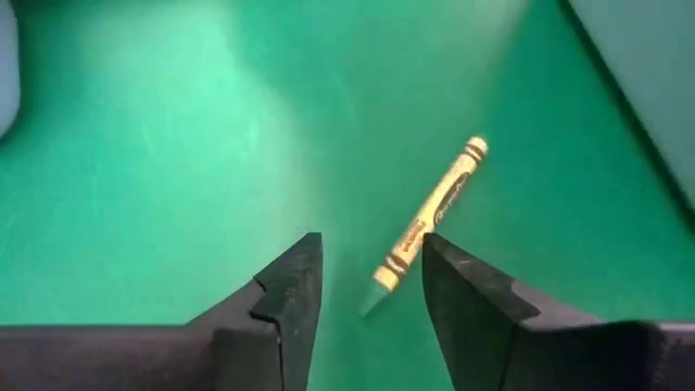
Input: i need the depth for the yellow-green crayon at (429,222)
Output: 14.9 centimeters
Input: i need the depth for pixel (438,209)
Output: 15.2 centimeters
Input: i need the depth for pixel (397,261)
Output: 14.2 centimeters
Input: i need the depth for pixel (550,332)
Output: 5.4 centimeters
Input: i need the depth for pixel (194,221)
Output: 15.5 centimeters
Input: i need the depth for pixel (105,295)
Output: 14.1 centimeters
